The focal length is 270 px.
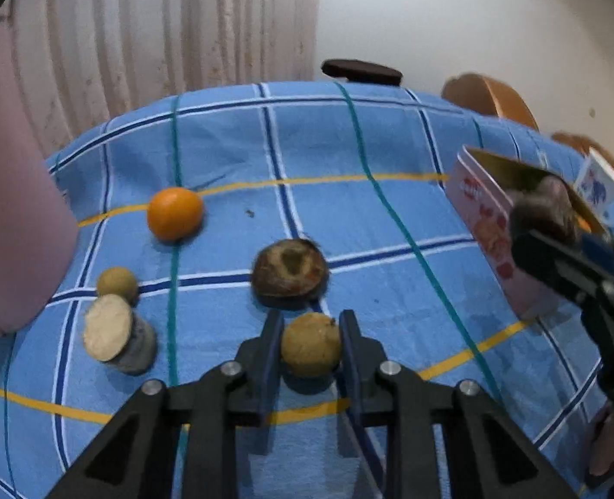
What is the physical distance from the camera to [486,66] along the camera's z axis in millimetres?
1498

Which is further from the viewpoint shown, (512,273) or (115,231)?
(115,231)

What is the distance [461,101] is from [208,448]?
1862 mm

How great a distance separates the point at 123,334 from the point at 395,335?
133 mm

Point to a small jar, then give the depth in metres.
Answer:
(117, 341), 0.087 metres

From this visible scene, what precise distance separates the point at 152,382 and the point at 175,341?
5.4 cm

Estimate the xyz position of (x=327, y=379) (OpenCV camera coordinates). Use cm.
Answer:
(0.9, 6.1, 11.3)

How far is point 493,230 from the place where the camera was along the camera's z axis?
16.3 centimetres

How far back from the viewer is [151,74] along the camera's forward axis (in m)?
0.69

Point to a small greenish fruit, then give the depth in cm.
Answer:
(117, 283), 11.8 cm

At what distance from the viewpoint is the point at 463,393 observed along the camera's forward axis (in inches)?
2.35

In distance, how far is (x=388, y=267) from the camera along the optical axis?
0.522ft

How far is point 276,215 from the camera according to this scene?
18.2 centimetres

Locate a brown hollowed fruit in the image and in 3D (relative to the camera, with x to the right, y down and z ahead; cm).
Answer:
(290,270), at (-0.8, 1.0, 12.9)

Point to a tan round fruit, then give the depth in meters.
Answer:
(311, 345), 0.099 meters

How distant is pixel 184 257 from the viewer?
0.15m

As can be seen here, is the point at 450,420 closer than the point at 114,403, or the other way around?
the point at 450,420

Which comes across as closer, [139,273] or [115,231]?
[139,273]

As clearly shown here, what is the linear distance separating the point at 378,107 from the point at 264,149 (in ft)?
0.38

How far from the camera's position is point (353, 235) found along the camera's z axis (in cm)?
17.5

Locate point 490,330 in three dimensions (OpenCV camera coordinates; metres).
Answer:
(0.113, 0.050, 0.129)
